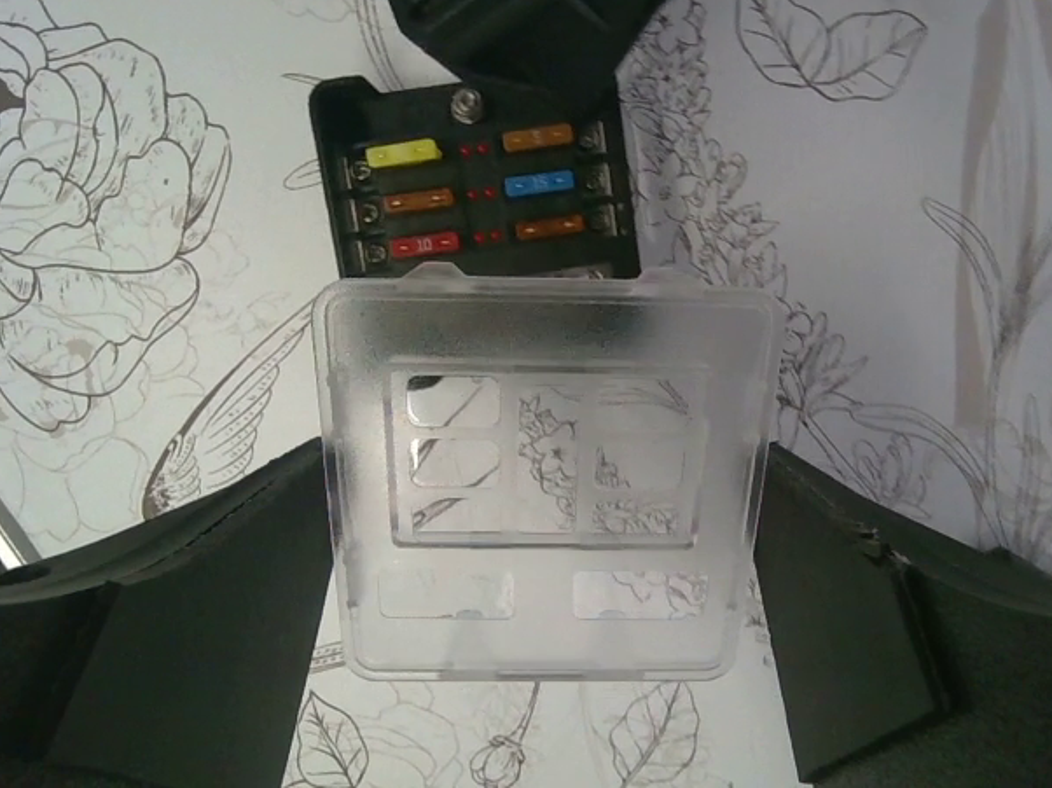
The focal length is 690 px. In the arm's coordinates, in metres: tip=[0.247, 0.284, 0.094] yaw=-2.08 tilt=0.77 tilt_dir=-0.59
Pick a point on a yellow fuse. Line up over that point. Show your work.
Yellow fuse: at (416, 151)
Spot straight below the gripper: (526, 455)
Error right in the image ≈ -0.028 m
Error up in the image ≈ 0.073 m
Image right, in the arm's axes = (cos(yaw), sin(yaw)) = (cos(-2.08), sin(-2.08)) = (-0.487, -0.873)
Image up, in the arm's axes = (-sin(yaw), cos(yaw)) = (0.873, -0.487)
Move = error right × image right + error up × image up = -0.028 × (-0.487, -0.873) + 0.073 × (0.873, -0.487) = (0.077, -0.011) m
Goal = tip + move = (0.247, 0.284) + (0.077, -0.011) = (0.324, 0.273) m
Length of the move = √(0.077² + (-0.011)²) = 0.078 m
Lined up already (within 0.02 m)? 0.078 ≥ 0.02, so no
